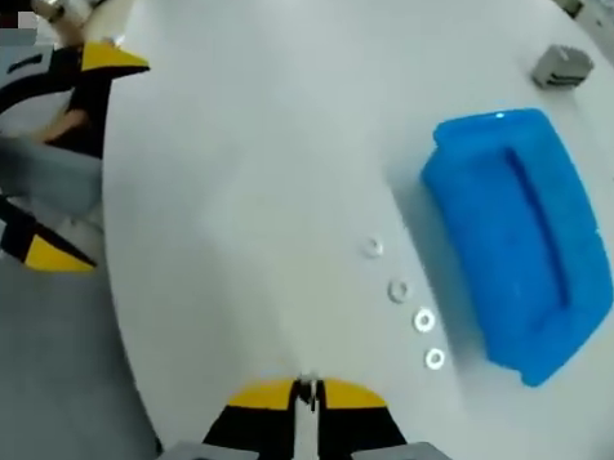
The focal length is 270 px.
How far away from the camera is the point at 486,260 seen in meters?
0.134

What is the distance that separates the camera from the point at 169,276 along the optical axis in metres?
0.181

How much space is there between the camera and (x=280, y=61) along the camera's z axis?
22.5 centimetres

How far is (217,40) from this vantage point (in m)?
0.243

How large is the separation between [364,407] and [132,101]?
33.0 cm

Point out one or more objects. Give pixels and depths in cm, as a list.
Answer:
- blue container [521,240]: 17.0 cm

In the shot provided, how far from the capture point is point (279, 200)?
190 mm

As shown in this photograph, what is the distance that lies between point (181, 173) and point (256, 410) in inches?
7.34

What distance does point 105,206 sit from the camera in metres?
0.200

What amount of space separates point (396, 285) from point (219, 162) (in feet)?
0.515

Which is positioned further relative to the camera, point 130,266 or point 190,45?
point 190,45

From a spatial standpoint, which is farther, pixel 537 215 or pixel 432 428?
pixel 537 215

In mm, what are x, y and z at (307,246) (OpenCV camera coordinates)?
(0, 11, 181)

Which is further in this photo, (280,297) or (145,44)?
(145,44)

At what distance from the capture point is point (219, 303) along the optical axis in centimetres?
17.4

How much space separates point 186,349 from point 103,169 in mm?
191

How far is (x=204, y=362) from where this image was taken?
0.538 feet

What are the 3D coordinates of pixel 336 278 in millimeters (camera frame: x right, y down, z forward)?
(19, 32, 174)
